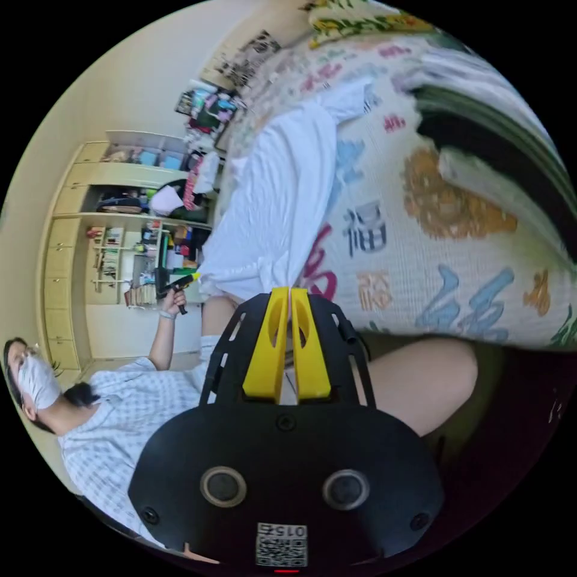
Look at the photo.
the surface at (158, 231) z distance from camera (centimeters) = 202
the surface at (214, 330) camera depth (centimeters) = 62
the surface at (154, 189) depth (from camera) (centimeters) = 184
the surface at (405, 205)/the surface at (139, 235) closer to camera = surface at (405, 205)
